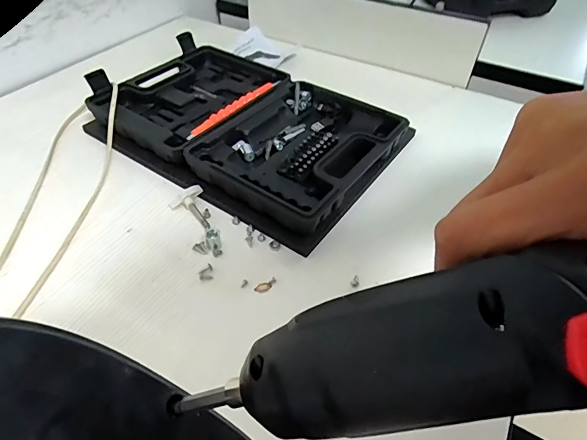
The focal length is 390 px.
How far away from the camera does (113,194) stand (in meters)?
0.423

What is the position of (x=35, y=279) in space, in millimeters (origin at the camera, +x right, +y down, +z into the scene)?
(-223, 51, 341)

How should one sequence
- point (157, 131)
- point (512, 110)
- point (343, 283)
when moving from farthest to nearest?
point (512, 110) → point (157, 131) → point (343, 283)

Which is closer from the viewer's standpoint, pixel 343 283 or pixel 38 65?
pixel 343 283

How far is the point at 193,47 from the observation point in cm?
59.0

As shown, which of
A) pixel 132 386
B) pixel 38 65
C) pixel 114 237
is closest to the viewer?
pixel 132 386

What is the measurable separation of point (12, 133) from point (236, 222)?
0.336 m

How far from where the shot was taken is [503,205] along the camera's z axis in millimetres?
114

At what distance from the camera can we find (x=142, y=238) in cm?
38.0

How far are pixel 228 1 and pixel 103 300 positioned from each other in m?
0.743

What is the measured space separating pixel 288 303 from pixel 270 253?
5.7 centimetres

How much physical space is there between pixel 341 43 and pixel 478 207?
621 millimetres

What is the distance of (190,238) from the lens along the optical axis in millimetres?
378

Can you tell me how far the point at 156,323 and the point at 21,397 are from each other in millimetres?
194

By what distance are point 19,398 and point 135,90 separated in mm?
458

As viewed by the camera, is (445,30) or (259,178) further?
(445,30)

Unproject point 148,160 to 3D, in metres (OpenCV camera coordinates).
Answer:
(-0.165, -0.068, 0.449)

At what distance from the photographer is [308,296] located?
336 millimetres

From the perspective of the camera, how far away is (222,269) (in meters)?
0.355

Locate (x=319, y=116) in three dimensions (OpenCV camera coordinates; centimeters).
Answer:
(3.4, -13.3, 50.8)

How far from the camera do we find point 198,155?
417mm

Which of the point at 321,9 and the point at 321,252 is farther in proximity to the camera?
the point at 321,9

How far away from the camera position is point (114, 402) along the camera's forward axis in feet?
0.483
